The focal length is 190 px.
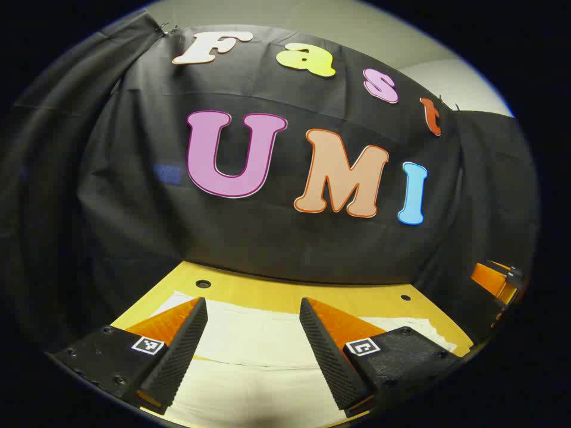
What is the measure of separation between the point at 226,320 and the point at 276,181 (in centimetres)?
48.4

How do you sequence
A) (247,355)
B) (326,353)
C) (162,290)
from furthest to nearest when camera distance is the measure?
1. (162,290)
2. (247,355)
3. (326,353)

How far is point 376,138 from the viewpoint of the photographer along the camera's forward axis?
1.972ft

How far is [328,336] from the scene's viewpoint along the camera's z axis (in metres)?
0.083

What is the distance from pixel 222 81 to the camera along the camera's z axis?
500 millimetres

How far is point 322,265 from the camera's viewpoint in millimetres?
691

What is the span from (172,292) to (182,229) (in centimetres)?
27.1

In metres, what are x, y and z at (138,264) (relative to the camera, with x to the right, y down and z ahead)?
(-0.573, 0.232, 0.565)

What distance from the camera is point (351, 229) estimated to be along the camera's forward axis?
658 mm

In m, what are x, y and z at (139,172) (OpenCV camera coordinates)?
(-0.500, -0.173, 0.505)

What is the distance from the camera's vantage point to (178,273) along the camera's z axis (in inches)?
22.70

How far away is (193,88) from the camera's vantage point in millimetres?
490

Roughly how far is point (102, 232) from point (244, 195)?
0.591 m

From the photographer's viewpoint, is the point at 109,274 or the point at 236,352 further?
the point at 109,274

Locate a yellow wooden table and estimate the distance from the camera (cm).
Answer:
[281, 294], 57.1 cm

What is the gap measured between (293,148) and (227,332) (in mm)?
617

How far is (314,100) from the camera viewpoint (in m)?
0.562

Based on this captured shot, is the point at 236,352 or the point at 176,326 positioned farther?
the point at 236,352
